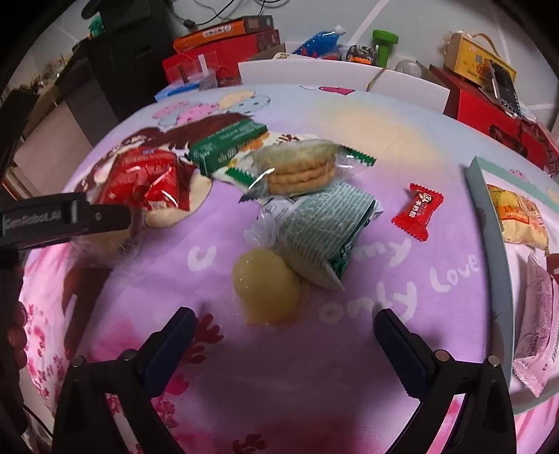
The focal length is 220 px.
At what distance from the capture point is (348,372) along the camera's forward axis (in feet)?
0.317

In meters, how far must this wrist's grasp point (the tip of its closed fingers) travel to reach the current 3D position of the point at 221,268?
0.047

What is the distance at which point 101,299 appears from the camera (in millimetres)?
130

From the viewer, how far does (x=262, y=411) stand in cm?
9.1

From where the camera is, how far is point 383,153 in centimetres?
17.6

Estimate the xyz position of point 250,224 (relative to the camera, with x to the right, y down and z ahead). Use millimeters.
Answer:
(-22, -15, 148)

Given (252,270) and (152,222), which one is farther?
(152,222)

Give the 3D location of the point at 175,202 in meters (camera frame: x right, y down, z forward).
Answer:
(-0.085, -0.035, 0.153)

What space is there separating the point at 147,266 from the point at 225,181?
0.301ft

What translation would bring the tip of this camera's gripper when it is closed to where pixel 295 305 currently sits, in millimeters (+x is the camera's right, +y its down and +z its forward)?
(6, -4, -13)

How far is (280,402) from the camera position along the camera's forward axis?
0.092 metres

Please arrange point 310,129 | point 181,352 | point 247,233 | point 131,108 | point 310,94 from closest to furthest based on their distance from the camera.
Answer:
1. point 181,352
2. point 247,233
3. point 310,129
4. point 310,94
5. point 131,108

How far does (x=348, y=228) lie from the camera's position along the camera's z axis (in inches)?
4.42

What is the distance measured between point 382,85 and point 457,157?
201 mm

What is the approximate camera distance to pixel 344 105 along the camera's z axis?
0.228 m

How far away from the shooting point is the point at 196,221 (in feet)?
0.504

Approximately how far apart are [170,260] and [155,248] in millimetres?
21

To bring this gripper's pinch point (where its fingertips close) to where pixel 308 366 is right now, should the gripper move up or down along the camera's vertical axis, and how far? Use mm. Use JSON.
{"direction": "down", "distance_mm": 28}

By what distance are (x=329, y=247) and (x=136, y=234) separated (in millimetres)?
160

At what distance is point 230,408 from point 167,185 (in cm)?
16.2

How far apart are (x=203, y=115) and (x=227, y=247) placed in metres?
0.233

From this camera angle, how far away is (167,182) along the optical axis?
0.487 ft

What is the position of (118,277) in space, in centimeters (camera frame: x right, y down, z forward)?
(-13.6, 2.6, 13.8)

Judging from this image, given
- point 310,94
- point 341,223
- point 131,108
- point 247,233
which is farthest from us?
point 131,108

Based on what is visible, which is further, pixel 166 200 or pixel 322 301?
pixel 166 200

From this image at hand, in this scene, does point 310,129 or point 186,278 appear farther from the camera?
point 310,129

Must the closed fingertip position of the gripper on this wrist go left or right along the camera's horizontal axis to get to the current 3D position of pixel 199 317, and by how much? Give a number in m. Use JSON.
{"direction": "left", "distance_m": 0.052}
